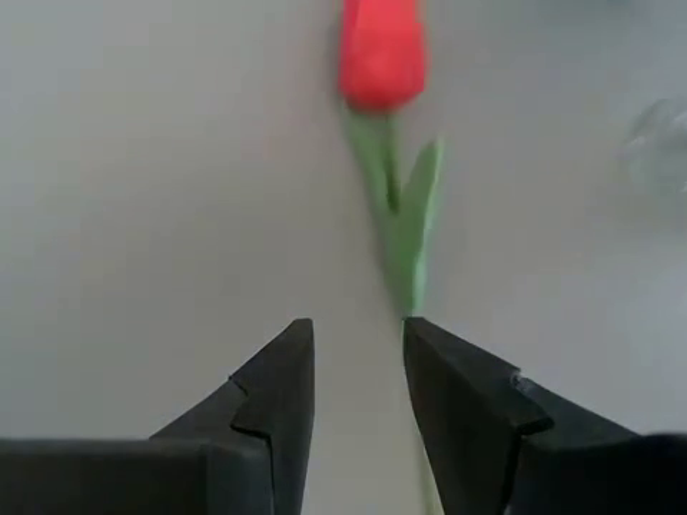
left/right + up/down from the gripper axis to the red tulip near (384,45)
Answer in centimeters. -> Right by 1.6 centimeters; up by 7.3 centimeters.
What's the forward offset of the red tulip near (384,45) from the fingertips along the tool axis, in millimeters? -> Approx. 94 millimeters.
